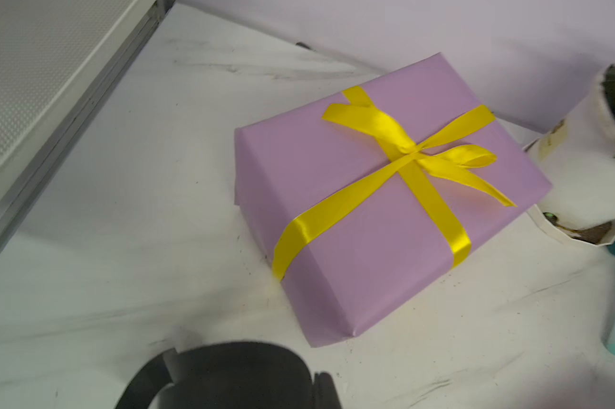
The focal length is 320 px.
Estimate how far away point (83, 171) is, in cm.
34.7
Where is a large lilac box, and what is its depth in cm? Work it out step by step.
Position in the image: (312, 166)
Edge pixels: (339, 91), (437, 278)
Size in pixels = √((437 - 339)² + (278 - 91)²) = 211 px
Real size ≈ 16.6 cm
Depth = focal length × real size / size in pixels = 320 × 16.6 / 211 = 25.2 cm
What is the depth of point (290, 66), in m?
0.473
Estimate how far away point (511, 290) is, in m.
0.392
